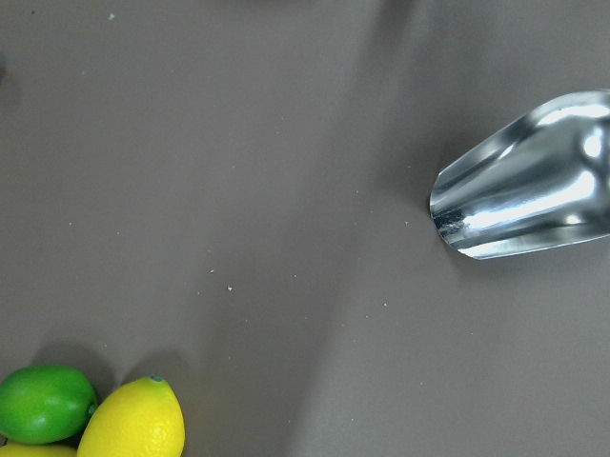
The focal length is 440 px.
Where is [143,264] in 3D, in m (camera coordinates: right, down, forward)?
(-0.129, 0.029, 0.349)

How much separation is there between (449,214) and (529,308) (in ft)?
0.294

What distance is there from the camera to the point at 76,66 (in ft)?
1.209

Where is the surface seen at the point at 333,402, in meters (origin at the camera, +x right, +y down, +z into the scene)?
(0.020, 0.131, 0.328)

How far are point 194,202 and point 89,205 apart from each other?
0.088m

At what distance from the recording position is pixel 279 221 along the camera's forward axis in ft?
1.123

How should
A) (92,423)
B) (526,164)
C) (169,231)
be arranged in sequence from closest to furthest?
1. (92,423)
2. (526,164)
3. (169,231)

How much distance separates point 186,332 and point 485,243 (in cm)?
23.5

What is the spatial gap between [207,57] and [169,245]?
0.155 meters

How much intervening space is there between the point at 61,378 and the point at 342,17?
0.346 meters

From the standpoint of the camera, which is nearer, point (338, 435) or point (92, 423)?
point (92, 423)

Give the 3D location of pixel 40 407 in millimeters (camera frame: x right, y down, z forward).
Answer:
(-180, 123, 297)

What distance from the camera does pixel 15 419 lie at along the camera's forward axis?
0.961 feet

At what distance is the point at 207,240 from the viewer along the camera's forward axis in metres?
0.346

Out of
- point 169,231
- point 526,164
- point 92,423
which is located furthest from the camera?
point 169,231

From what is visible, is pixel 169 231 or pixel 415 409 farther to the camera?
pixel 169 231

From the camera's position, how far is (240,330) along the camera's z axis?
33.8 cm

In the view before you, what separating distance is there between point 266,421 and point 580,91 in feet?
1.125

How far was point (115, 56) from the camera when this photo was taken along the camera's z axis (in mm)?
366

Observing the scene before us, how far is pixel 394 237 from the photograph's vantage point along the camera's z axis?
1.095ft

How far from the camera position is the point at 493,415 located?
31.7 cm

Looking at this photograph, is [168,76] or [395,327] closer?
[395,327]

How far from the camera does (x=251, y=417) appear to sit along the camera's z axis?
1.091ft
